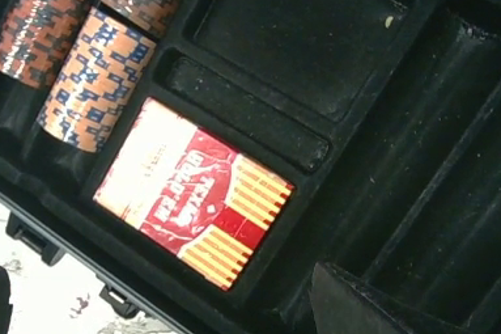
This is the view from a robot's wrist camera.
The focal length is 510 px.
the red-backed card deck at pixel (x=178, y=185) camera range	10.7 in
side shift to align with the red-backed card deck at pixel (x=178, y=185)	right 0.2 in
end effector lateral offset to the case at pixel (x=390, y=47)	right 4.1 in
fingertip plane to the case at pixel (x=390, y=47)	5.0 in
